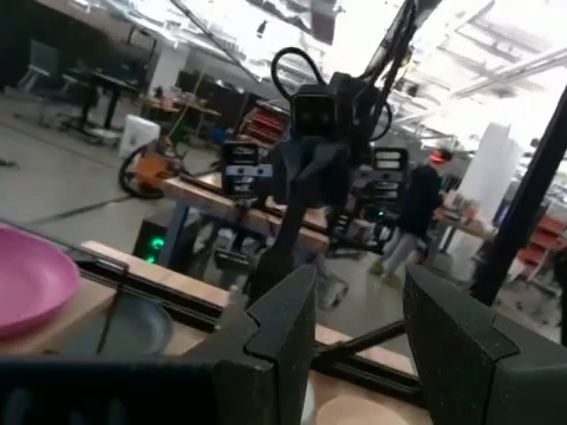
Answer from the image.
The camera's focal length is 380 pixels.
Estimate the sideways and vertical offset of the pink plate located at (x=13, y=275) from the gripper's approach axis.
12.6 inches left and 5.0 inches down
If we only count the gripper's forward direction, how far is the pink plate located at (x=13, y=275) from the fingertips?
9.0 inches
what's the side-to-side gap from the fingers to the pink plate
12.6 inches left
